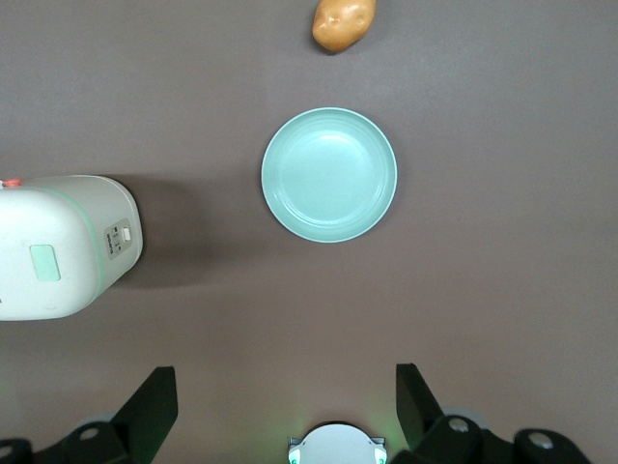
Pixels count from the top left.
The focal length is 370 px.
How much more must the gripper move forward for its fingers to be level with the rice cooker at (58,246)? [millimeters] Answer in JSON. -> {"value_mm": 264}
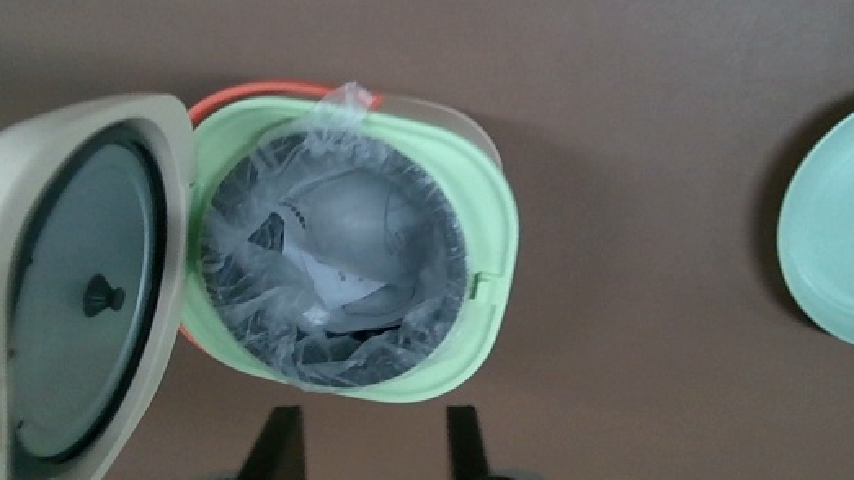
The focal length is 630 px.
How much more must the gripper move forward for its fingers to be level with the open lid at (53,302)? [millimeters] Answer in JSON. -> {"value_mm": 92}
